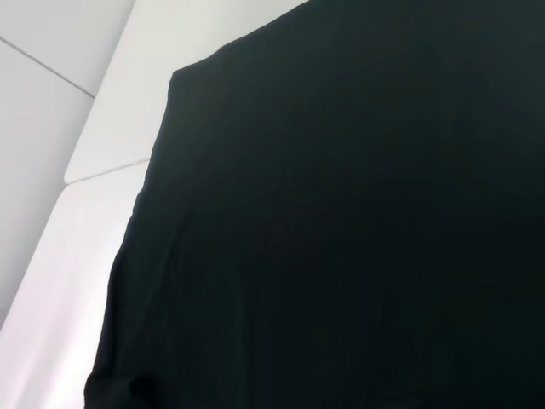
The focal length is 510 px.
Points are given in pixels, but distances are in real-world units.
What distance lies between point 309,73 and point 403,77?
10.4cm

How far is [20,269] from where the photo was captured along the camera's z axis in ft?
2.799

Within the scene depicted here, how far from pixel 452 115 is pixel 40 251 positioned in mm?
666

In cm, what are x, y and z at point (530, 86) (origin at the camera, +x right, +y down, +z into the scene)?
(15.8, -7.5, 32.5)

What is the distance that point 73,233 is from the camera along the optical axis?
0.741 meters

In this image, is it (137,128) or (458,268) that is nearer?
(458,268)

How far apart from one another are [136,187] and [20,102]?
0.347 meters

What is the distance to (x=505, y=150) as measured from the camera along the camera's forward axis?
318 mm

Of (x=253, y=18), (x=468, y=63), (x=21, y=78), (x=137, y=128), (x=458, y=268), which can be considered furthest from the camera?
(x=21, y=78)

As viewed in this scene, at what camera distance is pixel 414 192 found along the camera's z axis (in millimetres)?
348

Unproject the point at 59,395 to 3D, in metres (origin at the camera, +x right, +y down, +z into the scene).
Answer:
(-0.240, 0.209, 0.572)

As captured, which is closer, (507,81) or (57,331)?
(507,81)

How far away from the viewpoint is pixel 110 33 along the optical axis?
984 millimetres

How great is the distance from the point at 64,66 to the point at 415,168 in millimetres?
766

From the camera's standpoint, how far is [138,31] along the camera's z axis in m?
0.932

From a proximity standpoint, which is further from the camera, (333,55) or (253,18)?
(253,18)

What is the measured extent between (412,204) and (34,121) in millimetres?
744

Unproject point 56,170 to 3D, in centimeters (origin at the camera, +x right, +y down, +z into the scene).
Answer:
(-38.3, -6.0, 90.0)

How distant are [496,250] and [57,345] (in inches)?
20.83

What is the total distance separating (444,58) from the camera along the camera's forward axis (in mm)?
384

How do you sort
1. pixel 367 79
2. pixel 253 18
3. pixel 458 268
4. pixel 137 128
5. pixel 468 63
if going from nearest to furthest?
pixel 458 268
pixel 468 63
pixel 367 79
pixel 253 18
pixel 137 128

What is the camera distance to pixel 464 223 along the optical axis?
0.315 metres

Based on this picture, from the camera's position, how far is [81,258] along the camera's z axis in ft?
2.248
